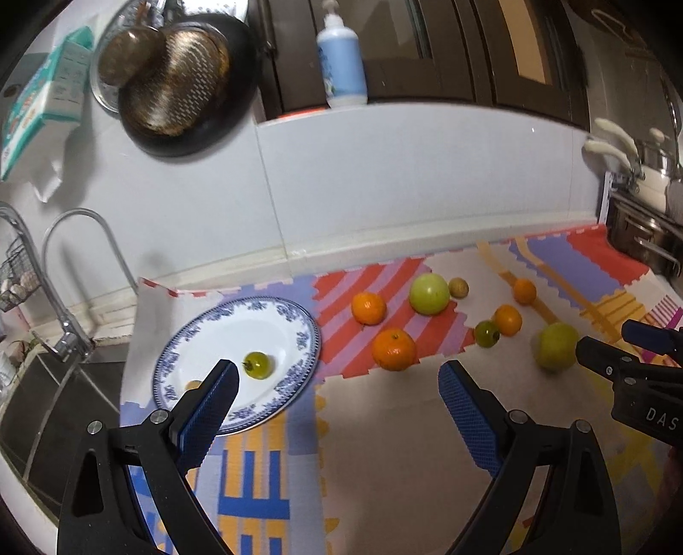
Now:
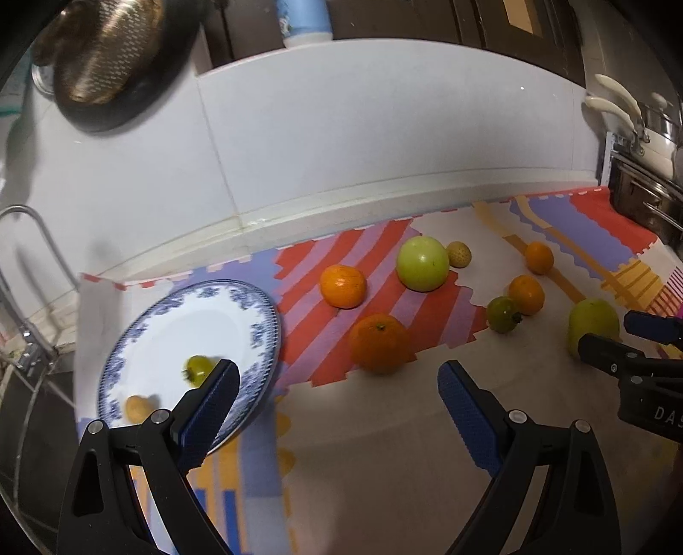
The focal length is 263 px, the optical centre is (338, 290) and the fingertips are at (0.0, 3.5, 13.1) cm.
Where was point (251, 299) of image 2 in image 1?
[295, 313]
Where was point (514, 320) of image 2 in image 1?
[494, 338]
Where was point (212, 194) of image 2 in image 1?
[263, 225]
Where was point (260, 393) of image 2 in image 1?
[305, 380]
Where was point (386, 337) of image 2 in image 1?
[398, 344]
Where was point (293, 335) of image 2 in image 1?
[329, 342]
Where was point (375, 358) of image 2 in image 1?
[390, 359]
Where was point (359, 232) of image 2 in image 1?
[382, 267]
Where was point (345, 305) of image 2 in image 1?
[369, 322]
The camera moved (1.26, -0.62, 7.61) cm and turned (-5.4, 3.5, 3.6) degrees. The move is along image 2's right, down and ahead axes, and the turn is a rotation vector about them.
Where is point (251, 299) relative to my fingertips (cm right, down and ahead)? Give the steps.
Same point in image 1: (295, 313)
Lens distortion: too large to triangulate
Depth by eye ≈ 24.9 cm
Right of the camera ≈ -8.5 cm
Down from the camera ≈ 0.8 cm
Offset = (right, down, depth) - fingertips = (-8.5, 0.8, 24.9) - (0.0, 3.5, 13.1) = (-8.5, -2.7, 11.8) cm
Between the fingers? no
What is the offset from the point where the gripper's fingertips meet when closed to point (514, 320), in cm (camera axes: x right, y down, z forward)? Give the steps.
Same point in image 1: (494, 338)
Lens distortion: noticeable, but triangulation still works here
Without the rotation = (494, 338) rotated by (5.4, -3.5, -3.6) degrees = (473, 303)
Parallax in x = 473 - 514 = -41 px
Pixels from centre = 473 - 338 = 135 px
Depth = (focal length · move right - pixels from centre · move ahead) / parallax = (263 · 1.26 - 135 · 7.61) / (-41) = (331.38 - 1027.35) / (-41) = -695.97 / (-41) = 17.0 cm
Right of the camera ≈ 13.7 cm
Down from the camera ≈ 2.3 cm
Offset = (right, down, depth) - fingertips = (13.7, 2.3, 17.0) - (0.0, 3.5, 13.1) = (13.7, -1.2, 3.9) cm
Between the fingers? no
